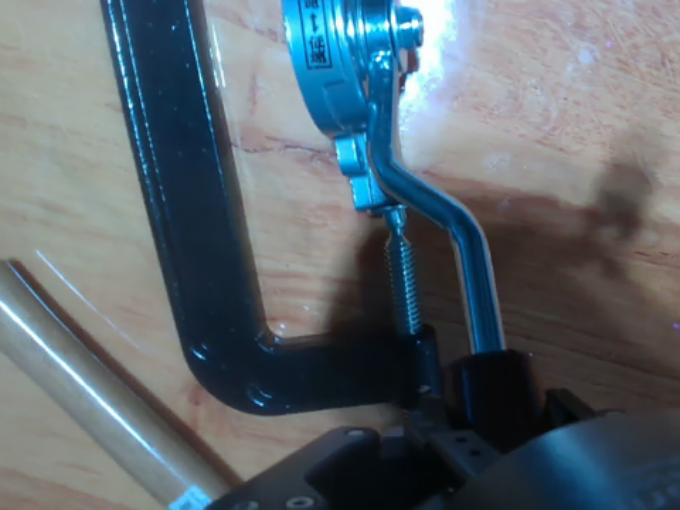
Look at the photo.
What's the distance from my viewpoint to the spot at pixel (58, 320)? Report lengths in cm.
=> 34.7 cm
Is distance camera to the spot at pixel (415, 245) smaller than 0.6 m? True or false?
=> True
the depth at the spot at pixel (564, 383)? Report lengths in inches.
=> 13.7 in
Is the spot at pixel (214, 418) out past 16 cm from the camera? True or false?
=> True
